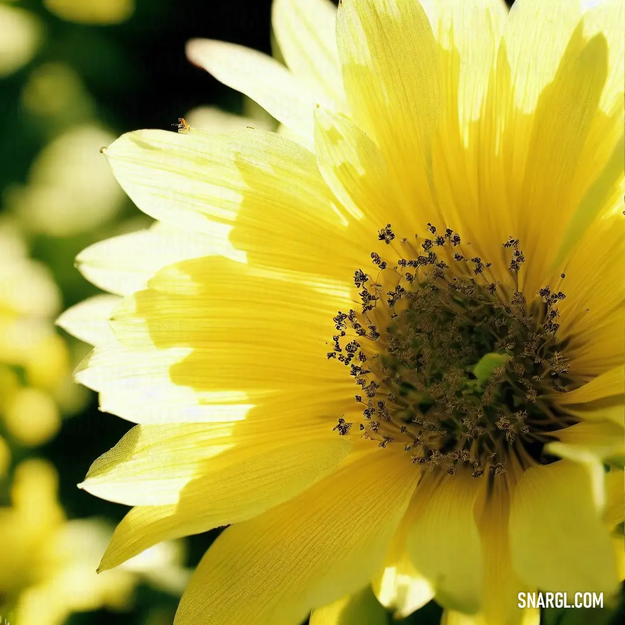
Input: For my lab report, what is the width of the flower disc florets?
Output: 0.032 m.
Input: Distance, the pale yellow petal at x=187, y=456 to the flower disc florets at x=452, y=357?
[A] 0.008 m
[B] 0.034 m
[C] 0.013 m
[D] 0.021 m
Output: B
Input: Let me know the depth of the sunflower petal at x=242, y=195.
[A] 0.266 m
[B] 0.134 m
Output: B
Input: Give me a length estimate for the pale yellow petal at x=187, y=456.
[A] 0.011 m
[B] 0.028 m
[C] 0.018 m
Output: B
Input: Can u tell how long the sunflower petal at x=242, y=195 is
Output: 0.030 m.
